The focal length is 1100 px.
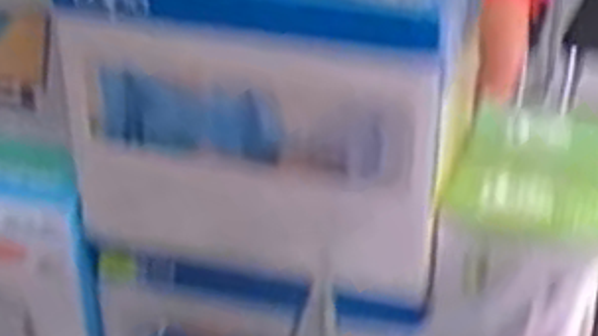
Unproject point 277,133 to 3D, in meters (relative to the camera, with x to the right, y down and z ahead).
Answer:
(-0.010, -0.016, 0.507)

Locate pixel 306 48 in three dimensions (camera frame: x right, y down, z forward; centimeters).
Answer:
(0.4, -5.2, 48.4)

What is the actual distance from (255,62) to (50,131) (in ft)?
0.42

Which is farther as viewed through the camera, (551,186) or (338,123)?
(551,186)

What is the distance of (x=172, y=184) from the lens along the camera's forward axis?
21.52 inches

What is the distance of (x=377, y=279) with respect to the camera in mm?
538

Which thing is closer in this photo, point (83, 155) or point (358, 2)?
point (358, 2)

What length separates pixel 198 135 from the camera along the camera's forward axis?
1.709 feet

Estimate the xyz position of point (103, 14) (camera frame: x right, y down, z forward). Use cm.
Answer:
(-8.7, -6.8, 49.6)

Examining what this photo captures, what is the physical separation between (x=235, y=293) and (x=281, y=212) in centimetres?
6.0

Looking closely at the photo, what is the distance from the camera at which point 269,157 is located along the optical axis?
51.6 cm

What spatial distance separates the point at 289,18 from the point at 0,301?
0.24m

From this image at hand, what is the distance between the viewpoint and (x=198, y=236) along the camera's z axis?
0.56 m

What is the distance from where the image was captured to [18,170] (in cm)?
57.6

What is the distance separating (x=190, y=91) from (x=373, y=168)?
0.09m

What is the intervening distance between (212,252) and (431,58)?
0.16 m

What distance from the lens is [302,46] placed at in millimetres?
484

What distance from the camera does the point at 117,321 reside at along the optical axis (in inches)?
23.81

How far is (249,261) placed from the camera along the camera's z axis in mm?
558

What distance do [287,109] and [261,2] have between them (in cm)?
5.0
